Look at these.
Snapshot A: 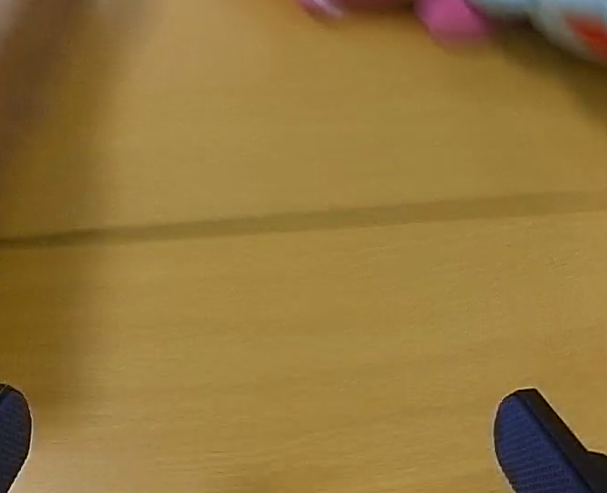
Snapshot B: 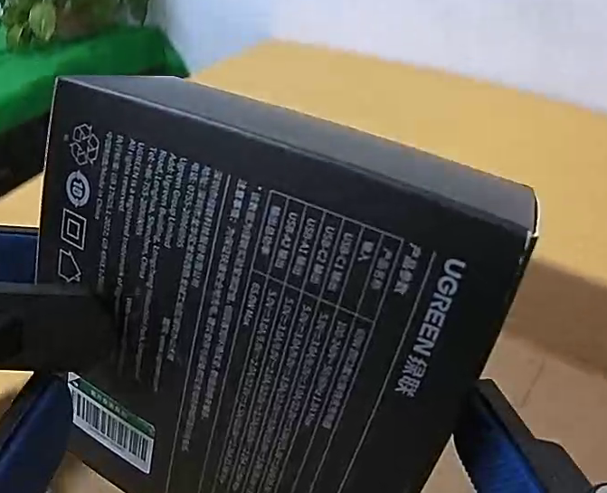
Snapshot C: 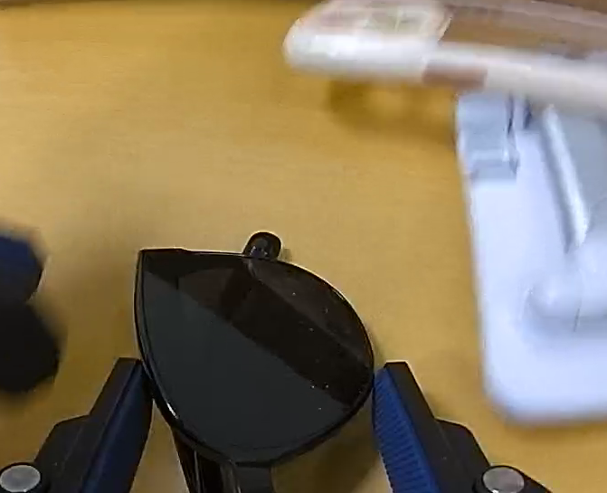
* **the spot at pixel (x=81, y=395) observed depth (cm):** 14.7
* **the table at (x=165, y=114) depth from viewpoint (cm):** 20.4
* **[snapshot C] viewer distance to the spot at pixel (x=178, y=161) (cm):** 18.9
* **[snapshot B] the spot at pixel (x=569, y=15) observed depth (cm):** 75.0
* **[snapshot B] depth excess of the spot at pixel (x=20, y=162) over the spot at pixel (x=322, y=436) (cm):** 118.4
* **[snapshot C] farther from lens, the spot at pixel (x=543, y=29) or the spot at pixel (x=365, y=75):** spot at pixel (x=543, y=29)
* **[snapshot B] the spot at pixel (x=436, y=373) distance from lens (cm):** 9.8
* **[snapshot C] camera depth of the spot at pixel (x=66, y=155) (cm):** 20.5
